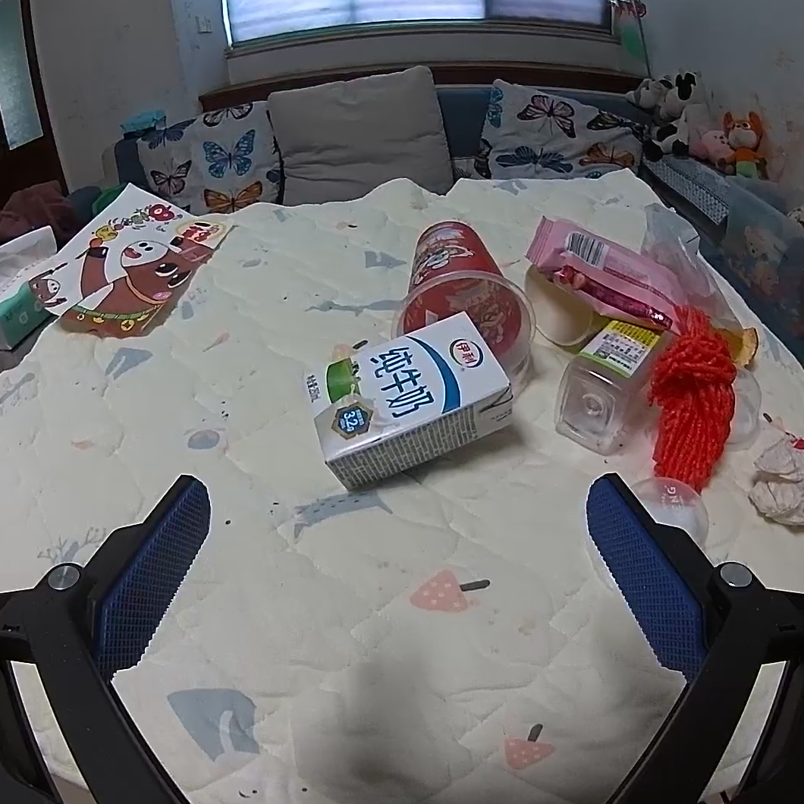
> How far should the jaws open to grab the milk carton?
7.1 centimeters.
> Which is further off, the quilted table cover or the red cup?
The red cup.
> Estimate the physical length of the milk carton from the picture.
10.5 centimeters.
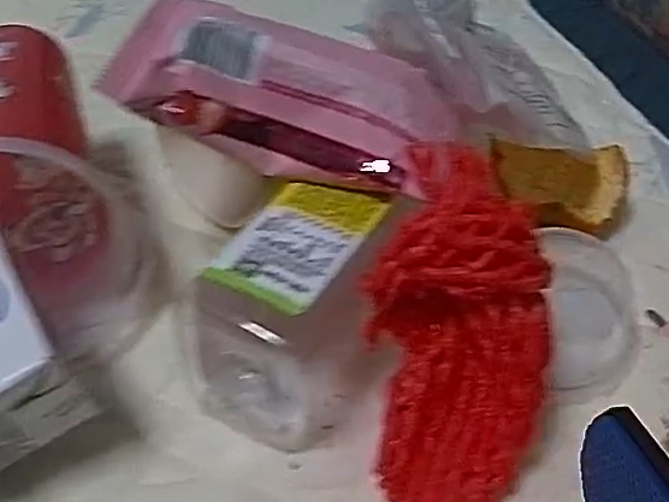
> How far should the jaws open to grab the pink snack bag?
5.0 centimeters.
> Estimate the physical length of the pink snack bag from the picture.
10.6 centimeters.
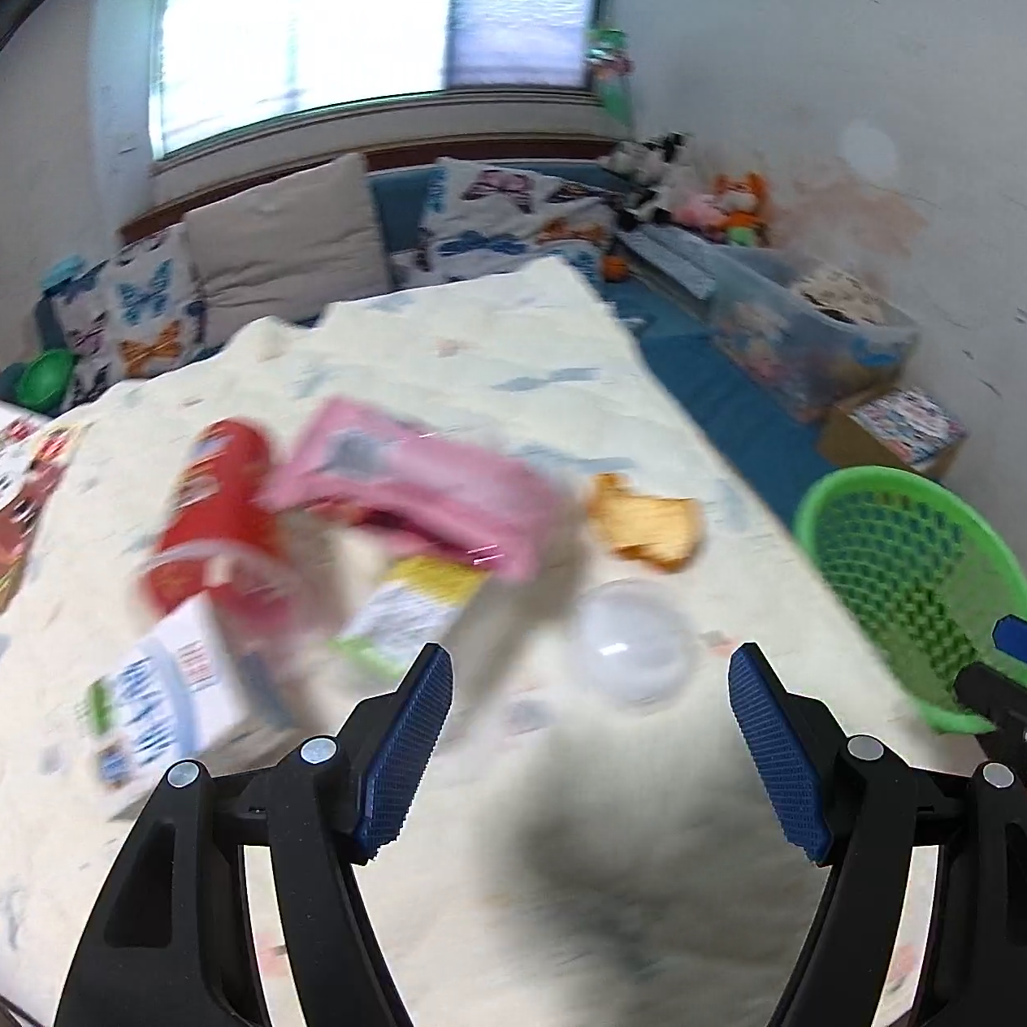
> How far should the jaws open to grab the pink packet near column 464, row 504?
5.2 centimeters.
